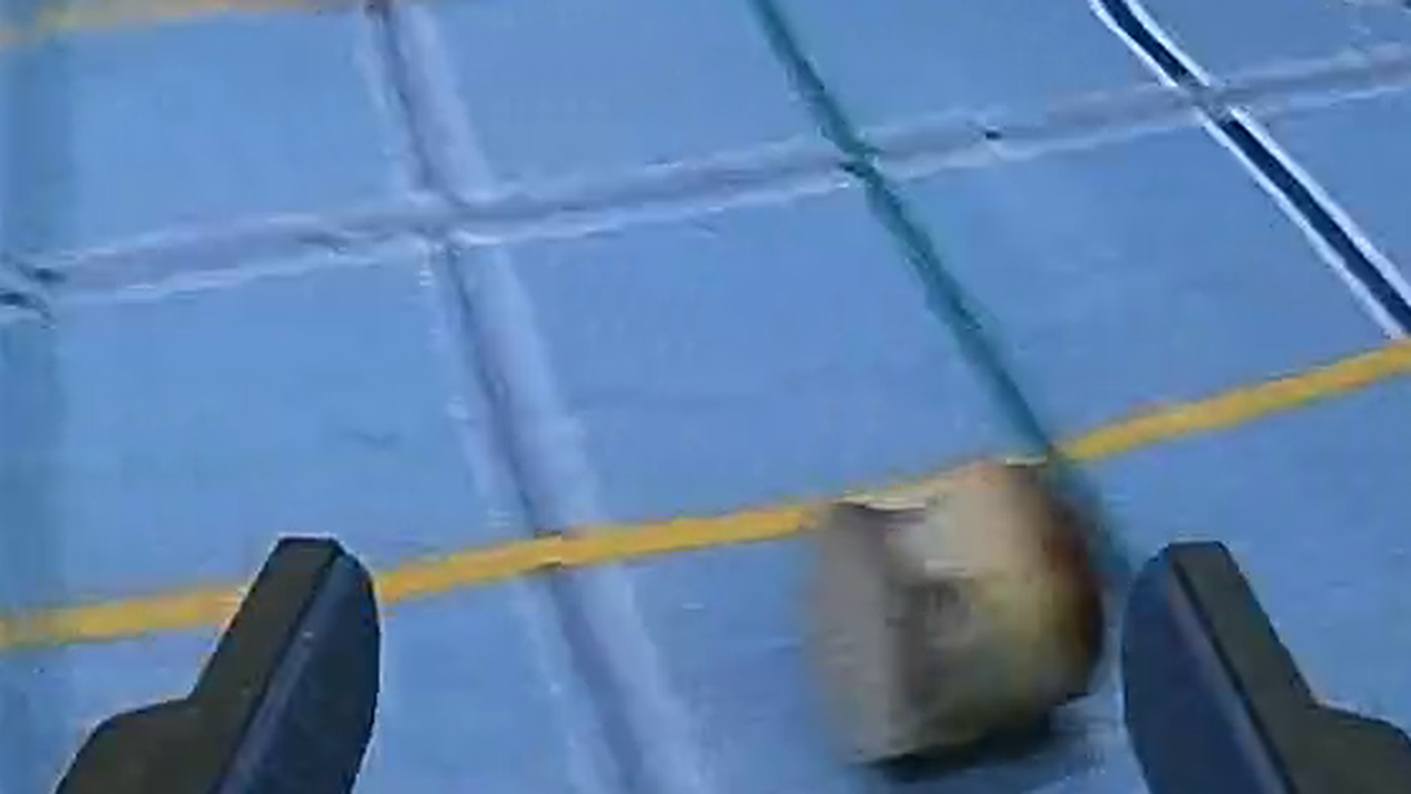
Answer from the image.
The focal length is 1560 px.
Can you estimate how wide the jar at 954,643 actually is?
3.8 centimeters.
Tell me how far into the scene the jar at 954,643 sits, measured from the camera.
17.8 centimeters.
